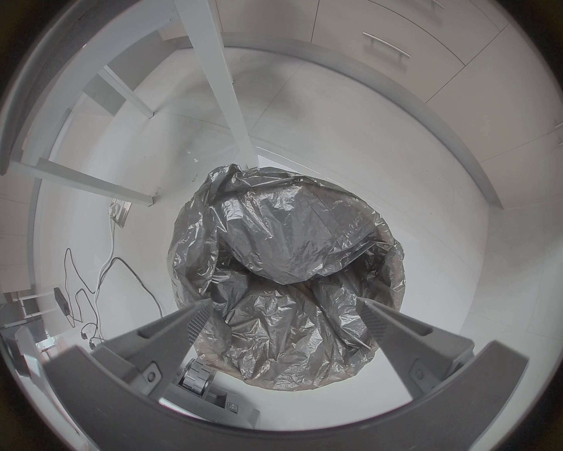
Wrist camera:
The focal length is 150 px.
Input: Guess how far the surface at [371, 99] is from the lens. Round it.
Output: 42 cm
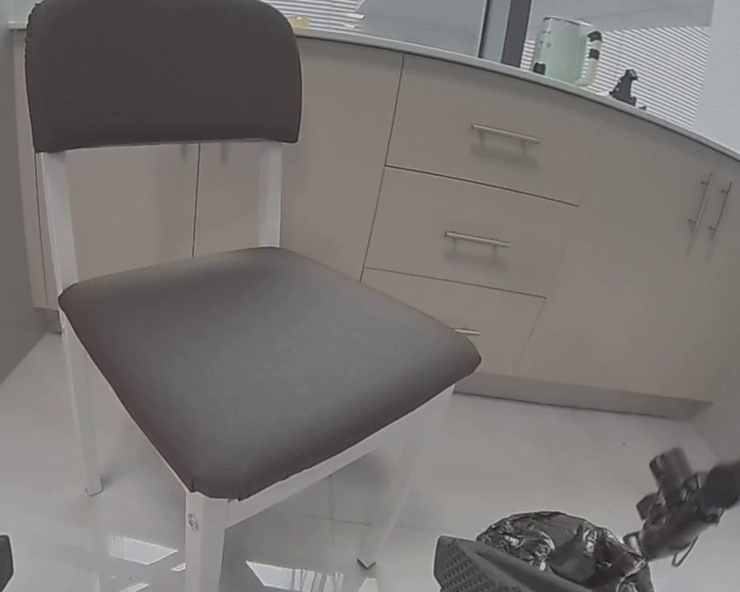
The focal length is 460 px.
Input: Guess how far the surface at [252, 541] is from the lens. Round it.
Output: 70 cm
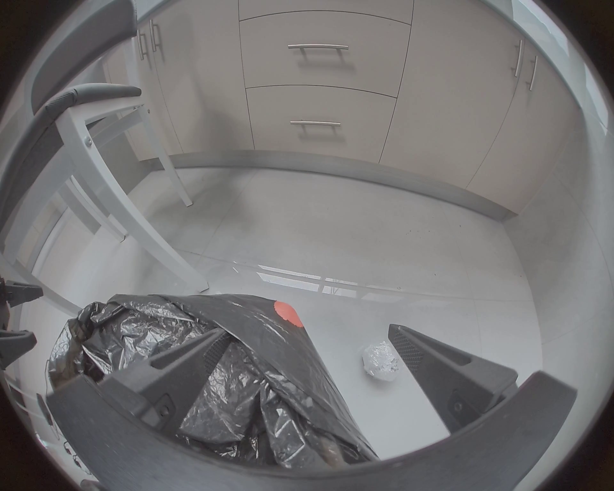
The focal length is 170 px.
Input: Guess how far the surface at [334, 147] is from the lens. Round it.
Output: 50 cm
